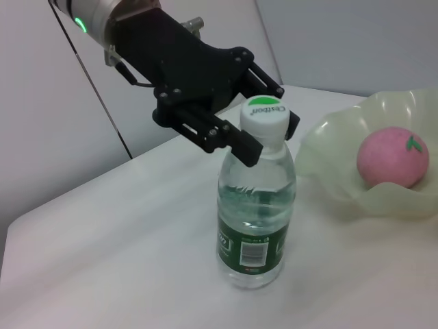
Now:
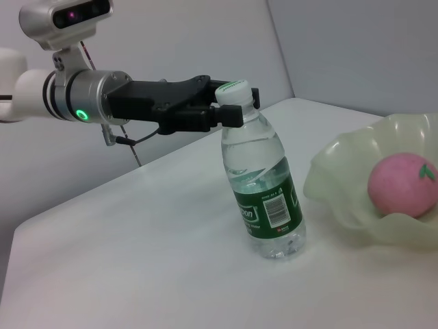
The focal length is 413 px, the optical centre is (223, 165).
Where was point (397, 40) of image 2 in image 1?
[380, 19]
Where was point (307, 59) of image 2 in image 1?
[294, 44]
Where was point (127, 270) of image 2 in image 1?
[123, 257]
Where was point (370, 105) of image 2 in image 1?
[357, 86]
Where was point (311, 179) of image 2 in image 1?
[301, 157]
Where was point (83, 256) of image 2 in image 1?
[79, 246]
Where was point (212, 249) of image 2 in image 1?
[207, 231]
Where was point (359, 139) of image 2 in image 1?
[347, 117]
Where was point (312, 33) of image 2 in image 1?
[297, 18]
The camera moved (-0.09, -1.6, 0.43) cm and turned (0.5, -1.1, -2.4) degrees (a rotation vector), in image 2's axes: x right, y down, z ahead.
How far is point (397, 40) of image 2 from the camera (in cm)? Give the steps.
Match in image 1: (380, 19)
Lens distortion: small
With the camera's turn undone = (380, 19) rotated by (-0.5, 1.1, 2.4) degrees = (395, 29)
Shift in y = 29 − 40 = -11 px
Pixels from centre = 29 − 165 = -136 px
Depth = (focal length × move down − pixels from centre × move ahead) ÷ shift = (413 × (-1.6) − (-136) × 0.43) ÷ (-11) = (-660.8 − (-58.48)) ÷ (-11) = -602.32 ÷ (-11) = 54.8 cm
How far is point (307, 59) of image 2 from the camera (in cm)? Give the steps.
Match in image 1: (294, 44)
Lens distortion: small
With the camera's turn undone = (294, 44) rotated by (-0.5, 1.1, 2.4) degrees = (307, 51)
Shift in y = 51 − 59 = -8 px, too small to triangulate
Estimated depth ≈ 76.4 cm
